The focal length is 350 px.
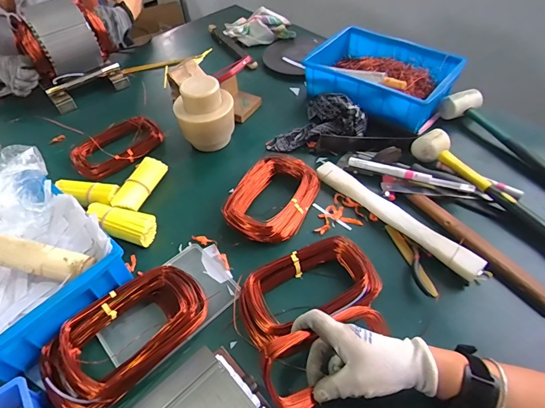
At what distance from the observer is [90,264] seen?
0.463 metres

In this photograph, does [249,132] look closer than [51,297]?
No

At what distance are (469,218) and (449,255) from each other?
0.137 metres

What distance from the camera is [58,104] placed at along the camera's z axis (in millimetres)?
827

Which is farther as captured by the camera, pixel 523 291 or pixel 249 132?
pixel 249 132

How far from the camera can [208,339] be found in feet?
1.544

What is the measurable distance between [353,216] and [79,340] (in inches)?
17.10

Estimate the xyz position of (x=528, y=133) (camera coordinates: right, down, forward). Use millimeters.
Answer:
(543, -151, 751)

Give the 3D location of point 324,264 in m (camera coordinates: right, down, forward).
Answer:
(0.078, 0.092, 0.535)

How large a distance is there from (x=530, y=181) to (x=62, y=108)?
998 millimetres

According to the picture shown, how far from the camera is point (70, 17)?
2.537ft

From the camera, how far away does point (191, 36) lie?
1.146 m

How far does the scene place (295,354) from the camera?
0.453m

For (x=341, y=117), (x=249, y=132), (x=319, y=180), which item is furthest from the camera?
(x=249, y=132)

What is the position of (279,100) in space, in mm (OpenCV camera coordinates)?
(18, -246, 843)

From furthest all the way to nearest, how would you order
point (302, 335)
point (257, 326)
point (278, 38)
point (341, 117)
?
point (278, 38), point (341, 117), point (257, 326), point (302, 335)

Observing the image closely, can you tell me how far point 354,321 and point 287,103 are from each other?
0.553 meters

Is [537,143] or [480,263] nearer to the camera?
[480,263]

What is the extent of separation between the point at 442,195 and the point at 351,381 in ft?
1.274

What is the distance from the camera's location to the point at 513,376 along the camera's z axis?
383 millimetres

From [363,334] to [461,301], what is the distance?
0.710 ft

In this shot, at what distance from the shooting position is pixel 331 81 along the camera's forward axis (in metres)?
0.770

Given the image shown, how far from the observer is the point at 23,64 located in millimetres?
786
